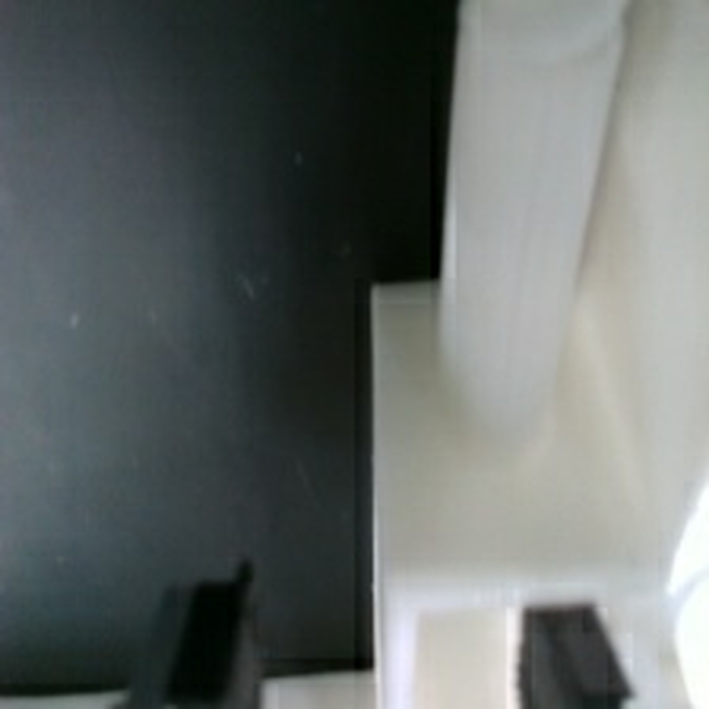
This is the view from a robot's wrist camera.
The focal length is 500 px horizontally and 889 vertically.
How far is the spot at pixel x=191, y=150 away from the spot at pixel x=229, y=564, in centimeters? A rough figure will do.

6 cm

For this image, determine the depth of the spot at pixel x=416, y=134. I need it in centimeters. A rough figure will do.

7 cm

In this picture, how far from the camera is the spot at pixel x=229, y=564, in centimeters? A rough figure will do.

11 cm

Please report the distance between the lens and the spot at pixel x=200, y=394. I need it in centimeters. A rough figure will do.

9 cm

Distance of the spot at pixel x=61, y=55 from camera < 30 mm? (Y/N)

N

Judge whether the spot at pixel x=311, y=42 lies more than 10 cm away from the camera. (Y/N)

N

